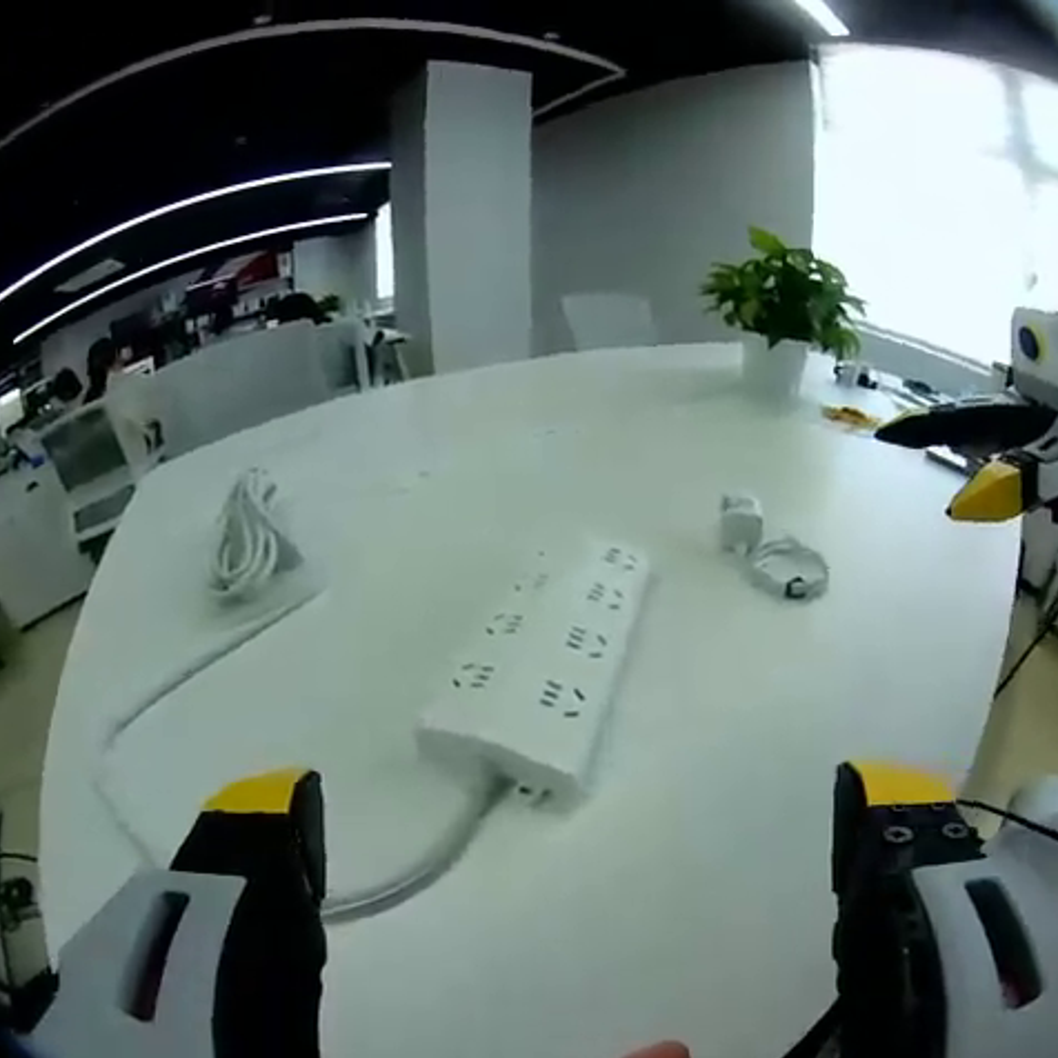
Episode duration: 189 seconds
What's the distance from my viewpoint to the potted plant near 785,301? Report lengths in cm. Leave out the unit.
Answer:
74.8
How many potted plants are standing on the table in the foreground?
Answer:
One potted plant
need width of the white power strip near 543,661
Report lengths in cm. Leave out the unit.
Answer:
9.0
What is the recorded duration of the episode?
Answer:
189 seconds
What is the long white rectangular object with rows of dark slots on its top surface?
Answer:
It is a power strip with multiple electrical sockets.
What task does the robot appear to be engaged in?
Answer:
The robot appears to be preparing to handle the electrical items on the table.
